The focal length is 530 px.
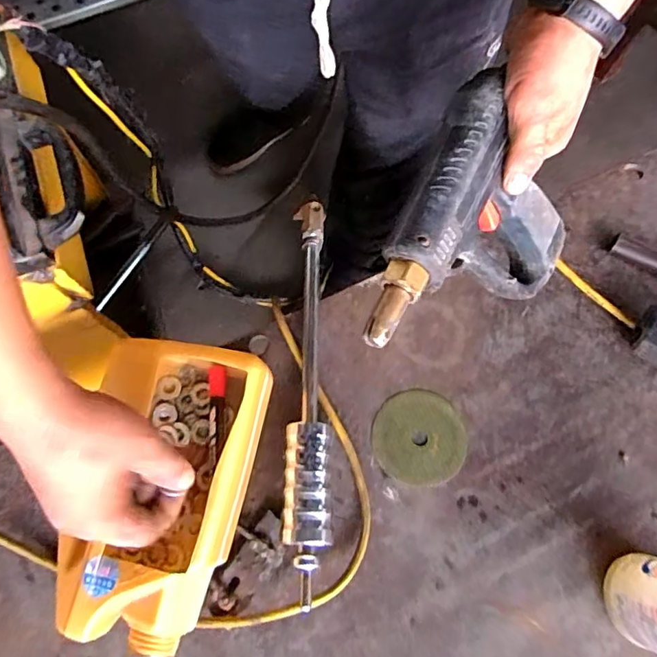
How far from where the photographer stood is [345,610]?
0.491 metres

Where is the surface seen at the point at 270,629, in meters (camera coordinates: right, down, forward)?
(-0.052, 0.263, 0.485)

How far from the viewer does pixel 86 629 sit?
0.429 m

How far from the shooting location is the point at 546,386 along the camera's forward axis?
1.816 feet

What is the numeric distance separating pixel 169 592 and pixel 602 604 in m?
0.372

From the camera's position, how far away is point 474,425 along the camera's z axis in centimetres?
53.9

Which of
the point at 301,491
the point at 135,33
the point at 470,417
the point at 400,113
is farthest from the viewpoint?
the point at 135,33

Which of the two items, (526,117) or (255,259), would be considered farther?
(255,259)

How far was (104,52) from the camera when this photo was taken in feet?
3.652

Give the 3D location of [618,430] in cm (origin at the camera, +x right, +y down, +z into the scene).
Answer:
(28.9, 9.9, 54.3)

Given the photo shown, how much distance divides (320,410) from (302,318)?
0.318ft

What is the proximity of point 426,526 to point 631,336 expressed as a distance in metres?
0.299

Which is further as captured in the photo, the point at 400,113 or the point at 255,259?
the point at 255,259

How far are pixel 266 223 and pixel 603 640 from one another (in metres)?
0.968

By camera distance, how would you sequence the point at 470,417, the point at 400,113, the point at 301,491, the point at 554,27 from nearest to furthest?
the point at 554,27 < the point at 301,491 < the point at 470,417 < the point at 400,113

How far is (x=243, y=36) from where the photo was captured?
623 millimetres

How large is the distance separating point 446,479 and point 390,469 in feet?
0.176

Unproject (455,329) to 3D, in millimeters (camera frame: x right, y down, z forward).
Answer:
(134, -1, 564)

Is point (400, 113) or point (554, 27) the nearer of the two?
point (554, 27)

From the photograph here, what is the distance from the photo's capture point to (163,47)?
48.37 inches

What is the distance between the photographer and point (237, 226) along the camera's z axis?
1.187 metres

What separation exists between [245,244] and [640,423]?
86.4 centimetres

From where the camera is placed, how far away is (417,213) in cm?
33.0
